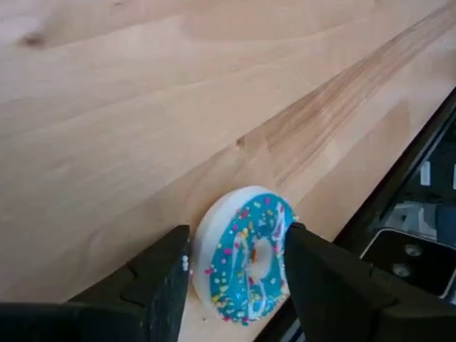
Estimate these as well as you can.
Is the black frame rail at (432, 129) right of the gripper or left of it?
right
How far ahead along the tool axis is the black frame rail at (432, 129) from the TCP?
~206 millimetres
